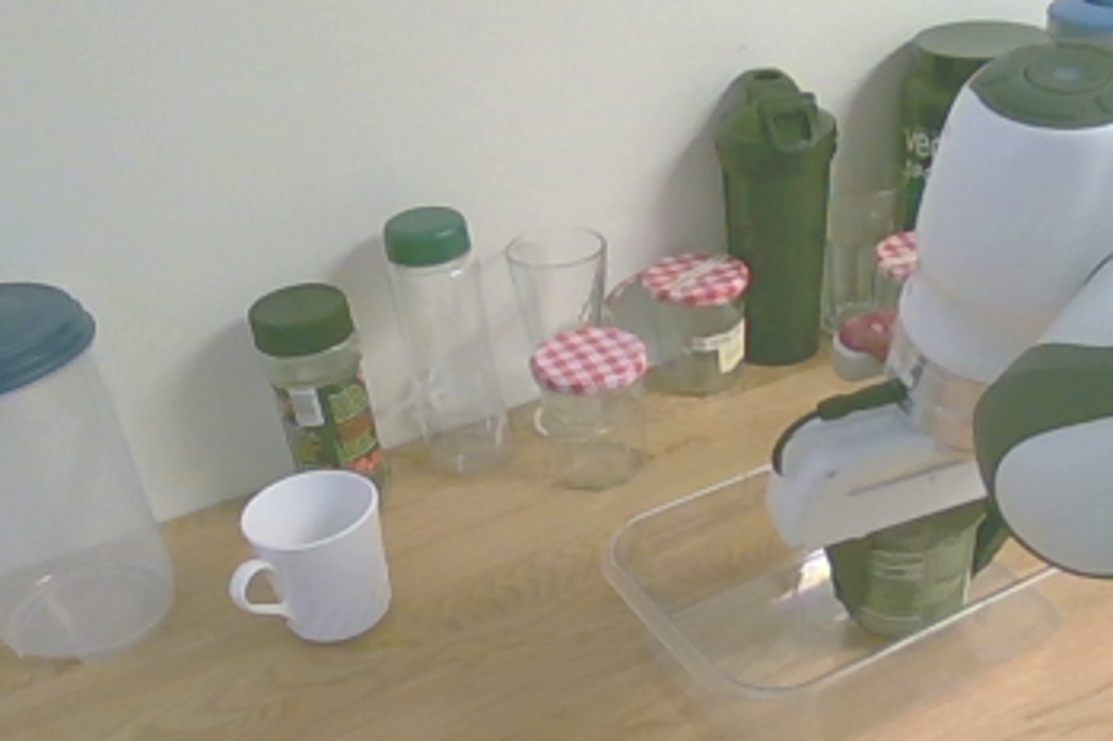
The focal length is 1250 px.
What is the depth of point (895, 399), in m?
0.595
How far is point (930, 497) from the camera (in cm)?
65.3
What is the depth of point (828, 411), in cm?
58.7
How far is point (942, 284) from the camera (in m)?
0.530
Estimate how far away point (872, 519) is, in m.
0.650
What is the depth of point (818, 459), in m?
0.597
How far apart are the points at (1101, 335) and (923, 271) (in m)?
0.117
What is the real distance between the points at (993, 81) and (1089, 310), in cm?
9.9
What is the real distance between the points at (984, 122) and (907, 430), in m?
0.166
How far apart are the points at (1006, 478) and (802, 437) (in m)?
0.153
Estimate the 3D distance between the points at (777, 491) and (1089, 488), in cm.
22.1
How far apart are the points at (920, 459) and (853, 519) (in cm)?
4.6
